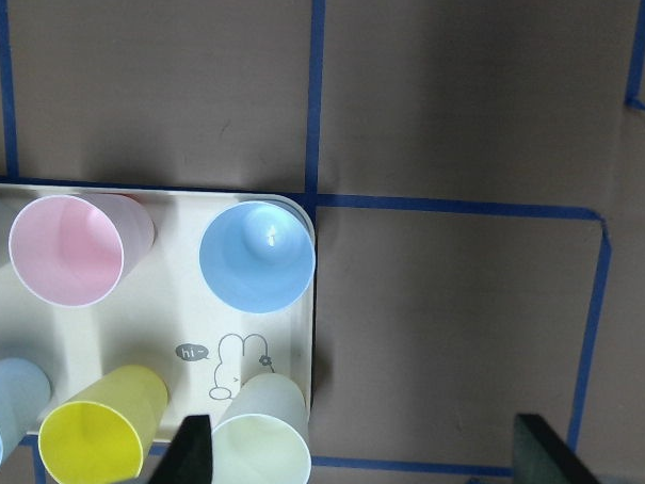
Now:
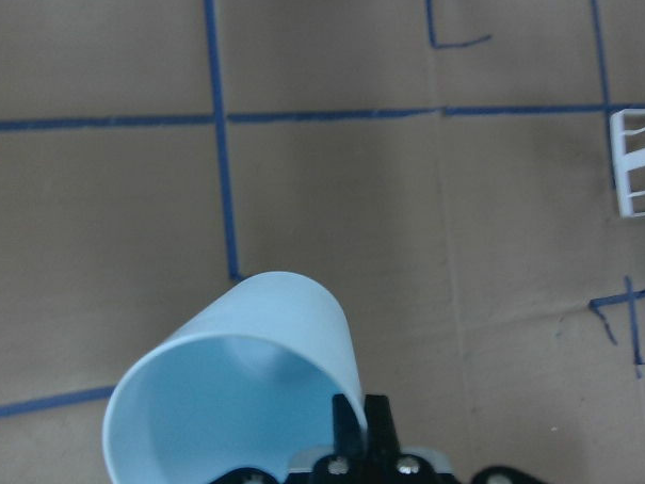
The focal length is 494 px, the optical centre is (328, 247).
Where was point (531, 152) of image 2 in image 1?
out of view
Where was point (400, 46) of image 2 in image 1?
out of view
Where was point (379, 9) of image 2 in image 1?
out of view
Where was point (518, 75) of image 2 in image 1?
out of view
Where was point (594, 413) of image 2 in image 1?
out of view
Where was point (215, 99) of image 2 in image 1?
out of view
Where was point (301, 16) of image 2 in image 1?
out of view
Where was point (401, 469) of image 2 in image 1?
on the gripper
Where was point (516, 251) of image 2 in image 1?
out of view
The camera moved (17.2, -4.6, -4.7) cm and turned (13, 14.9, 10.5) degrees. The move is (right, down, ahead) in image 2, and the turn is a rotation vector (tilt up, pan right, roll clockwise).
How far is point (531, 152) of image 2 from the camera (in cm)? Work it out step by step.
Match in image 1: out of view, so can't triangulate
Depth by eye ~ 53.7 cm
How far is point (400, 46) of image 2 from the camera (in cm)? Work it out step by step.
Match in image 1: out of view, so can't triangulate
Depth by eye ~ 50.1 cm
